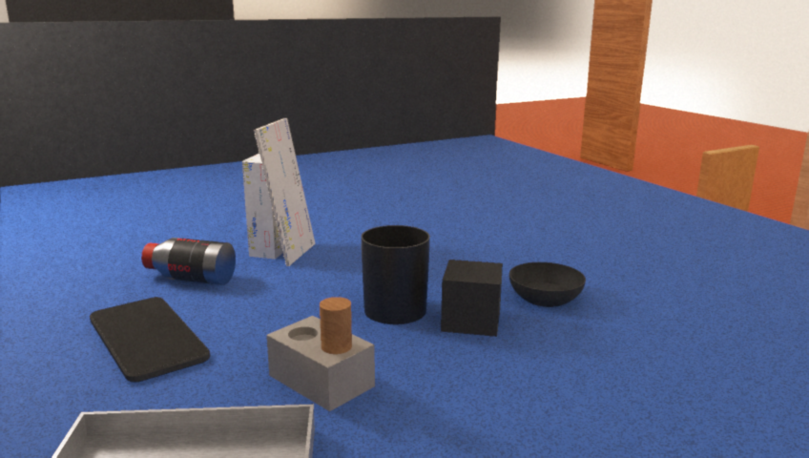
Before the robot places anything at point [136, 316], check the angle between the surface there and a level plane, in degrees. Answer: 0
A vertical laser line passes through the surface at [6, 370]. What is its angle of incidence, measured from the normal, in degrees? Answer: 0
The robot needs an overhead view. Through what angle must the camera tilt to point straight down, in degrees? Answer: 71
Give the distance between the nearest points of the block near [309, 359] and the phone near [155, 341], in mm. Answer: 64
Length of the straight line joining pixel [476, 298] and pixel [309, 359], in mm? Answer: 184
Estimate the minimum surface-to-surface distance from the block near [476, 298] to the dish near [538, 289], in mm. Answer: 26
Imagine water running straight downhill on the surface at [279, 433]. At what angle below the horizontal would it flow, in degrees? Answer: 1
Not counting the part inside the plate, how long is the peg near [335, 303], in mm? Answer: 39
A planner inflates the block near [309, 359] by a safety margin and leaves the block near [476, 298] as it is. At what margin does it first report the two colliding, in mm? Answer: 114
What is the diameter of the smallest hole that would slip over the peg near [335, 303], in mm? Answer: 25
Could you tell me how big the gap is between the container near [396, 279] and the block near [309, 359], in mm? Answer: 84
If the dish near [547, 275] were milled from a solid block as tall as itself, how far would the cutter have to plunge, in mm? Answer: 21
